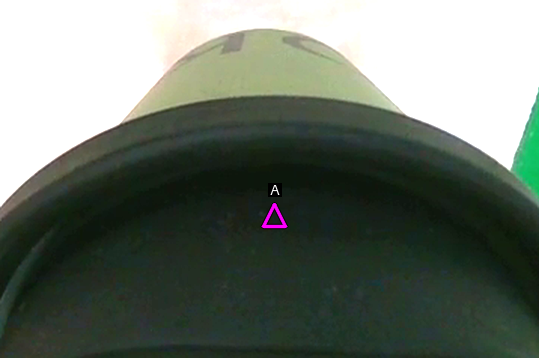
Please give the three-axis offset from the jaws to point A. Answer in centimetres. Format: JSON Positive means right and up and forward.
{"right_cm": 0.0, "up_cm": 3.6, "forward_cm": -1.5}

